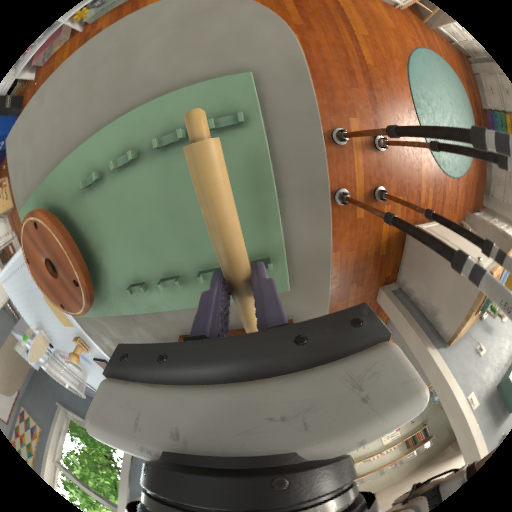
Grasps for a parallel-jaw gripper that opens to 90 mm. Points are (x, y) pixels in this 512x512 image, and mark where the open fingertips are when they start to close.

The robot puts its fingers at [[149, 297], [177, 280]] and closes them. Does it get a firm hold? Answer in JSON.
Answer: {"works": false, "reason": "finger_hits_object"}

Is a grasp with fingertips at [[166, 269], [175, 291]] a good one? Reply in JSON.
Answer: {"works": true}

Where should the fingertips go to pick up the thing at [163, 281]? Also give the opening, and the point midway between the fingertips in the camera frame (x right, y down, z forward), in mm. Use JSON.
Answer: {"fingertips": [[166, 270], [175, 290]], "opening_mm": 33, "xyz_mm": [-111, 33, 224]}

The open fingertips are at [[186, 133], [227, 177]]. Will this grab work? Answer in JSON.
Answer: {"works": false, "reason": "finger_hits_object"}

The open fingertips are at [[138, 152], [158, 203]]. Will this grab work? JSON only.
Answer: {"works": false, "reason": "misses"}

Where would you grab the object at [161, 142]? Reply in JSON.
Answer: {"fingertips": [[167, 124], [173, 154]]}

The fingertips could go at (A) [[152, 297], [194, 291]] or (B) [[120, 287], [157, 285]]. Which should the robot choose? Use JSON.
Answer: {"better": "B", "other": "misses"}

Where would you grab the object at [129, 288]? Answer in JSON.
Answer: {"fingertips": [[132, 277], [143, 295]]}

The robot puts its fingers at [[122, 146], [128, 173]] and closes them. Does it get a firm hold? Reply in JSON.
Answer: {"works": true}

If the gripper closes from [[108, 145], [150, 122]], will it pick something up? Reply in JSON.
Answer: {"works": false, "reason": "misses"}

